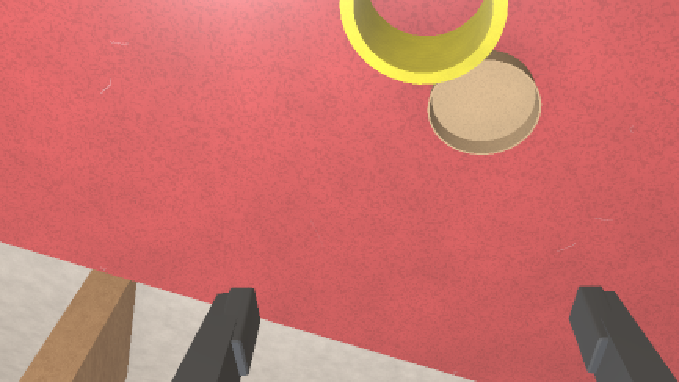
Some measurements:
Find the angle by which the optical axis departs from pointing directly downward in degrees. 43
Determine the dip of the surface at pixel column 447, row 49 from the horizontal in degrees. 90
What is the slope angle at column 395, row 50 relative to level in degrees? 90
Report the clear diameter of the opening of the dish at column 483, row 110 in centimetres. 7.3
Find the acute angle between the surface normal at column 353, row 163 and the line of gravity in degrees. 0
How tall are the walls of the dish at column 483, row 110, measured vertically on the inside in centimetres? 1.3
